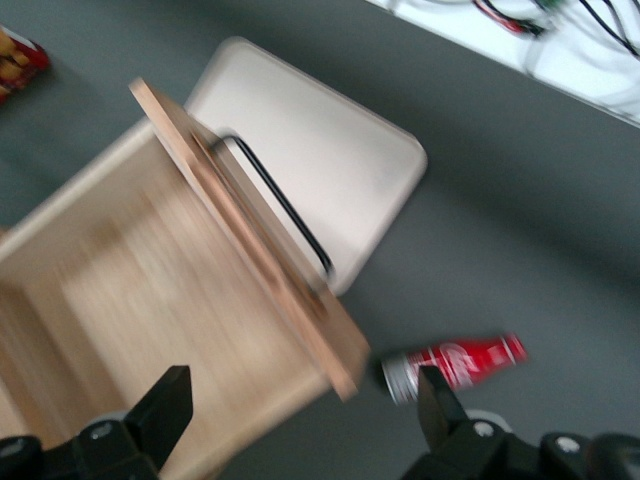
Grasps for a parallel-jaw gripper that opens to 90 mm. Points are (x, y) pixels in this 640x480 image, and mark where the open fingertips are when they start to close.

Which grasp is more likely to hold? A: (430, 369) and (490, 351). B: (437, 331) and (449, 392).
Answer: B

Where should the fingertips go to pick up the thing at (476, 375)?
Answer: [[461, 330], [479, 382]]

